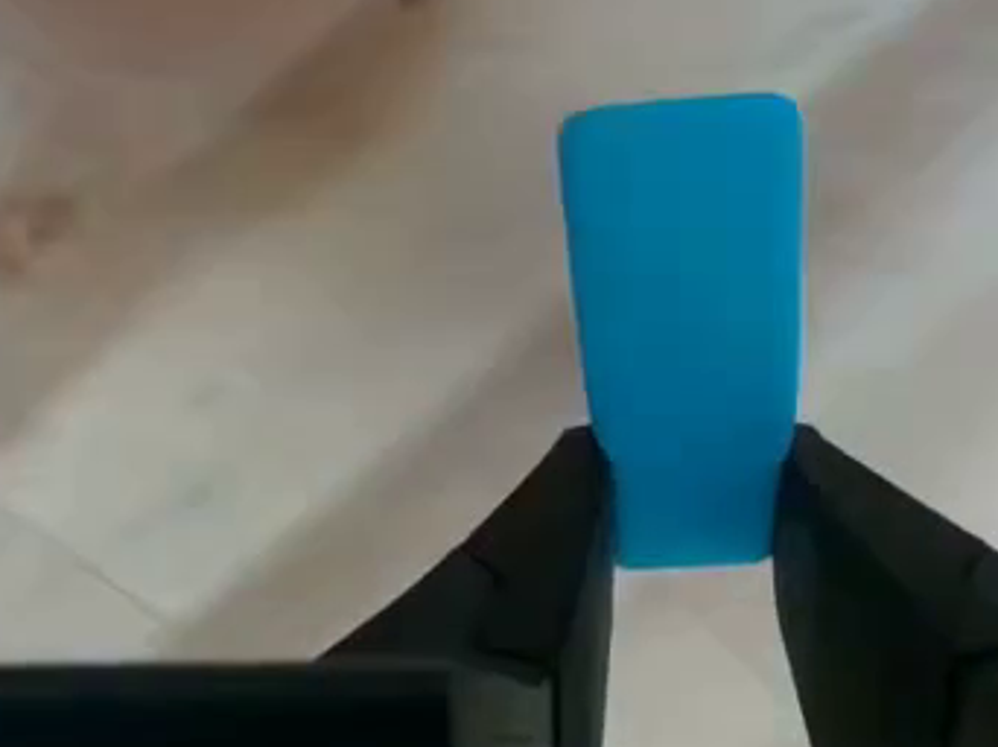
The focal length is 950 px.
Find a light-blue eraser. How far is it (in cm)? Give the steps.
Pixel: (681, 167)
Edge pixels: (579, 331), (801, 331)
Span in the image = 801 − 579 = 222 px
True span ≈ 2.1 cm
Depth = focal length × true span / span in the image = 950 × 2.1 / 222 = 9.0 cm
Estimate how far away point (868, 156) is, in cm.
13.3
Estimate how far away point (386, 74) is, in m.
0.116
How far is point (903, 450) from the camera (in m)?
0.155
